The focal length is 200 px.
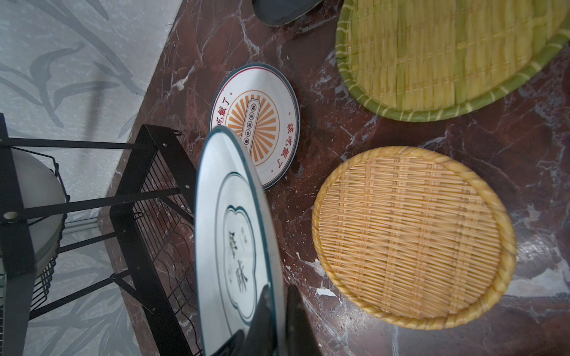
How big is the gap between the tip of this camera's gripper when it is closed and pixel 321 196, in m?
0.169

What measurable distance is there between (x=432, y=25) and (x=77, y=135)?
0.758m

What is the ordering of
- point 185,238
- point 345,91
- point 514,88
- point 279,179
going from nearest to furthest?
1. point 514,88
2. point 345,91
3. point 279,179
4. point 185,238

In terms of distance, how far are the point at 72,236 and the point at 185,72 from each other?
0.781 metres

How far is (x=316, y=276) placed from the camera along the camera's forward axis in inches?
11.38

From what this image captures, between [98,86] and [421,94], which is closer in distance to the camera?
[421,94]

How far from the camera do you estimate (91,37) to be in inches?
15.64

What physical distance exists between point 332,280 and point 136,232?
509 mm

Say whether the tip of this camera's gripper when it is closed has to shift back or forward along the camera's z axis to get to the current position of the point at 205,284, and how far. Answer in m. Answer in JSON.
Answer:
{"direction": "forward", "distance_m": 0.104}

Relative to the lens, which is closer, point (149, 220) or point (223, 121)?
point (223, 121)

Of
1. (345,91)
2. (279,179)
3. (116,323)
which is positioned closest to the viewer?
(345,91)

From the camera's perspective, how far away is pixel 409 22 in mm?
203

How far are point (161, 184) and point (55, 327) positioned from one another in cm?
57.9

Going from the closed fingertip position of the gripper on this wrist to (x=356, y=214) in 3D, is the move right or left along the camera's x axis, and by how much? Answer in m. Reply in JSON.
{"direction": "right", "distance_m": 0.094}

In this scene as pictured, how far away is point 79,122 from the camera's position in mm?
505

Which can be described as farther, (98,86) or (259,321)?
(98,86)

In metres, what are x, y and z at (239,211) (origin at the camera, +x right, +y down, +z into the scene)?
(-0.029, 0.023, 0.152)

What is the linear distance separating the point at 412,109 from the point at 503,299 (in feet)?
0.616

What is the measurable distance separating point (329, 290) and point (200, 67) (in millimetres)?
423

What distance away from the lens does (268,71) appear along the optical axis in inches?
11.32

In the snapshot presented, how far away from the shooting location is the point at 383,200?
0.226 m

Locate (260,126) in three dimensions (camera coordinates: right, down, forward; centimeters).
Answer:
(-2.8, -7.7, 31.6)

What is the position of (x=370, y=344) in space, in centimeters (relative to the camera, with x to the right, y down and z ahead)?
(11.8, 19.8, 25.6)

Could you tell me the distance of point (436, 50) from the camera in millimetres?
193

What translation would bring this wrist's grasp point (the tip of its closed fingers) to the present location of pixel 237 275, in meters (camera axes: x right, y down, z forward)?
(-0.033, 0.021, 0.063)

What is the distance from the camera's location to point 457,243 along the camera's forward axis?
192mm

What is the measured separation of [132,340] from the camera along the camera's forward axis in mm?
702
